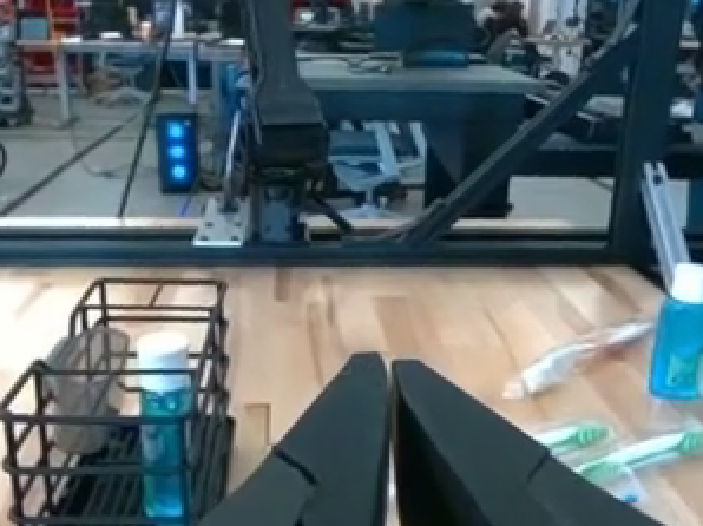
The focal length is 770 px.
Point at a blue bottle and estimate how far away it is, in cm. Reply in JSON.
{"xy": [685, 317], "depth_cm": 51.5}
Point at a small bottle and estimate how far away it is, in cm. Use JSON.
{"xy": [161, 350], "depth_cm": 36.3}
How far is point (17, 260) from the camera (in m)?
0.785
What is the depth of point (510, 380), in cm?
56.3
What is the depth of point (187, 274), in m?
0.761
